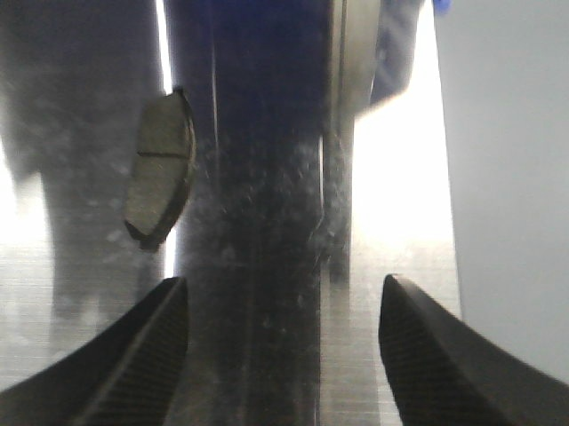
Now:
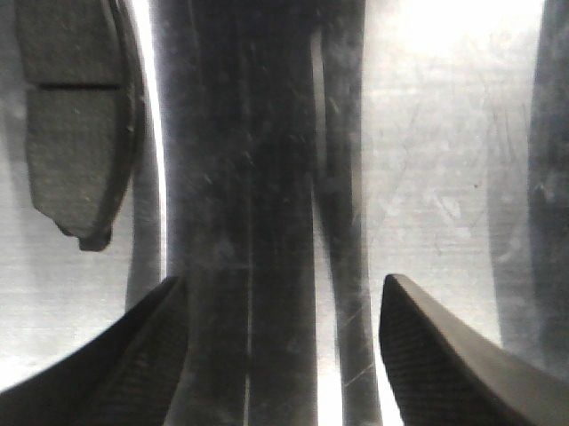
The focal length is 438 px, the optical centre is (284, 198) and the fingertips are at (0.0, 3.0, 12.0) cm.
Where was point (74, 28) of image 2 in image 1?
[167, 128]
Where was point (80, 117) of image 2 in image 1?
[161, 169]
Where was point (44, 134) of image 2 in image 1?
[139, 177]
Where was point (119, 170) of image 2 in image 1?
[176, 199]
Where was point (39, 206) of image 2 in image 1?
[125, 216]
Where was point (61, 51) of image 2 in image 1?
[159, 138]
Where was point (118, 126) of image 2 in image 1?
[181, 175]
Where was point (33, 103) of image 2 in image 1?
[137, 163]
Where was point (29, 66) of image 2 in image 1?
[140, 144]
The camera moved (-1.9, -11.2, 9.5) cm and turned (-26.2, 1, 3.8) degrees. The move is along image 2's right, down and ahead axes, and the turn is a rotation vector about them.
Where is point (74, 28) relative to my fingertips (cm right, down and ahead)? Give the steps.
In image 1: (167, 128)
Lens distortion: small
Without the rotation = (167, 128) rotated by (26.2, -1, -3.8) degrees = (121, -102)
Shift in y = -102 - 28 = -130 px
Pixels from centre = -102 - 198 = -300 px
Depth = (focal length * move down - pixels from centre * move ahead) / shift = (438 * (-11.2) - (-300) * 9.5) / (-130) = (-4905.6 - (-2850)) / (-130) = -2055.6 / (-130) = 15.8 cm
Right of the camera = (x - centre x) * depth / focal length = (74 - 284) * 15.8 / 438 = -7.6 cm
Down from the camera = (y - centre y) * depth / focal length = (28 - 198) * 15.8 / 438 = -6.1 cm
From the fingertips = (right, down, depth) - fingertips = (-7.6, -6.1, 15.8) - (0.0, 3.0, 12.0) = (-7.6, -9.1, 3.8) cm
If I closed now, would that point be between the fingertips? no
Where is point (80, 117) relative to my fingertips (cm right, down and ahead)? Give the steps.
In image 1: (161, 169)
Lens distortion: small
Without the rotation = (161, 169) rotated by (26.2, -1, -3.8) degrees = (124, -45)
Shift in y = -45 - 117 = -162 px
Pixels from centre = -45 - 198 = -243 px
Depth = (focal length * move down - pixels from centre * move ahead) / shift = (438 * (-11.2) - (-243) * 9.5) / (-162) = (-4905.6 - (-2308.5)) / (-162) = -2597.1 / (-162) = 16.0 cm
Right of the camera = (x - centre x) * depth / focal length = (80 - 284) * 16.0 / 438 = -7.5 cm
Down from the camera = (y - centre y) * depth / focal length = (117 - 198) * 16.0 / 438 = -3.0 cm
From the fingertips = (right, down, depth) - fingertips = (-7.5, -3.0, 16.0) - (0.0, 3.0, 12.0) = (-7.5, -6.0, 4.0) cm
If I closed now, would that point be between the fingertips? no
